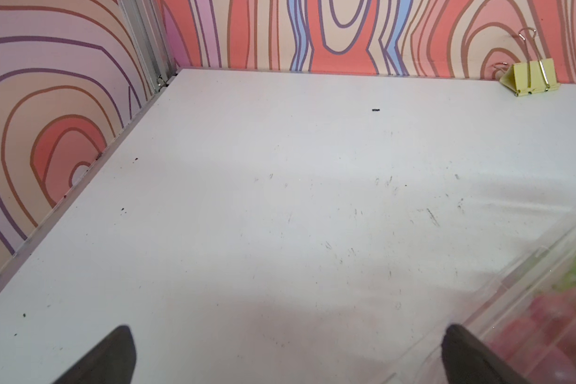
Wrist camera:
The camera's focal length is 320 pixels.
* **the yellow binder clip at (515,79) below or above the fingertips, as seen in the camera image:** above
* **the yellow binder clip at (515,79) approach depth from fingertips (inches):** 11.6
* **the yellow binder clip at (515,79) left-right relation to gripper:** right
